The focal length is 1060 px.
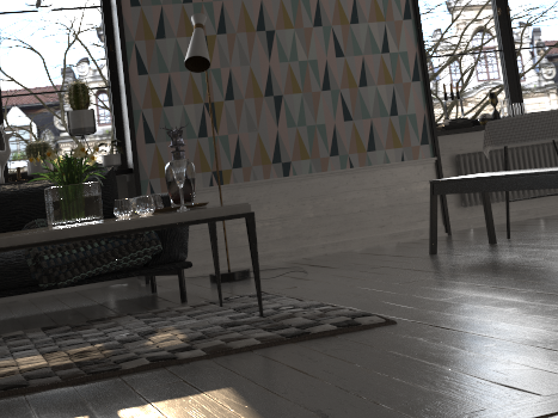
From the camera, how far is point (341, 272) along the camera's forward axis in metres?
6.33

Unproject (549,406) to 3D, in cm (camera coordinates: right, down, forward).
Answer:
(62, 45, 251)

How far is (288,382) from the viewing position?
128 inches

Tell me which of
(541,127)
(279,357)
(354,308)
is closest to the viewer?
(279,357)

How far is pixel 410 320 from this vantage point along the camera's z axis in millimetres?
4109

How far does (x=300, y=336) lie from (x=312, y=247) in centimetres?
382

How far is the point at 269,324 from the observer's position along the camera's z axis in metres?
4.37

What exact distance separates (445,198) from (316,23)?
1666 mm

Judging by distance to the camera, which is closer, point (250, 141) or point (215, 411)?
point (215, 411)

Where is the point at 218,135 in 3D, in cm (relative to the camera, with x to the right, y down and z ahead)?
(-44, -53, 763)

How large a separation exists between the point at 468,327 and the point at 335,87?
437cm

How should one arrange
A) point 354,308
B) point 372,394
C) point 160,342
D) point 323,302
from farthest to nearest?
1. point 323,302
2. point 354,308
3. point 160,342
4. point 372,394

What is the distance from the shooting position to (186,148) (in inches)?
298

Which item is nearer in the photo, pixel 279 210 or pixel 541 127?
pixel 541 127

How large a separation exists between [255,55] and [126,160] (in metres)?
1.20

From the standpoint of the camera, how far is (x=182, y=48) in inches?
297

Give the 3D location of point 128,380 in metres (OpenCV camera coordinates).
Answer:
(-0.50, 0.56, 3.67)

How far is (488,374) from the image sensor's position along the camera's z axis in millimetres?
2954

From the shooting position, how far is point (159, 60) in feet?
24.6

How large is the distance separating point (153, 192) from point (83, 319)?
1896 millimetres

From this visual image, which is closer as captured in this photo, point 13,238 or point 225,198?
point 13,238

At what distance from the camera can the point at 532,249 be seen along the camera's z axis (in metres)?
6.20

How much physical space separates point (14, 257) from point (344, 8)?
3447 millimetres
